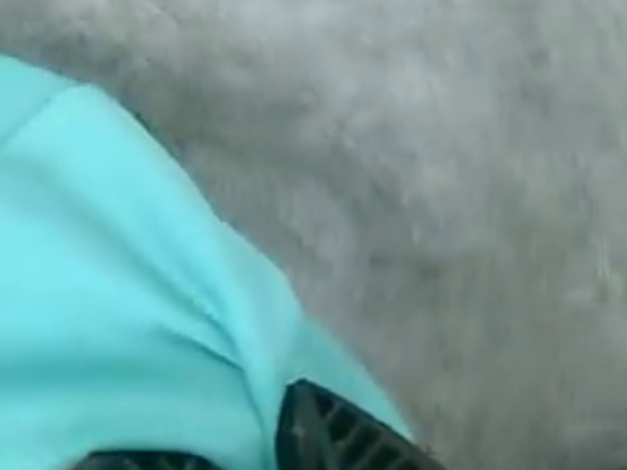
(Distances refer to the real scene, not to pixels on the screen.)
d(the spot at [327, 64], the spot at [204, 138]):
3.9 cm.
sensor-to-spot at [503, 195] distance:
27.0 cm.
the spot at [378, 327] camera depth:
25.4 cm.
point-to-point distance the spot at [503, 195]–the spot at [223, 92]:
8.4 cm.
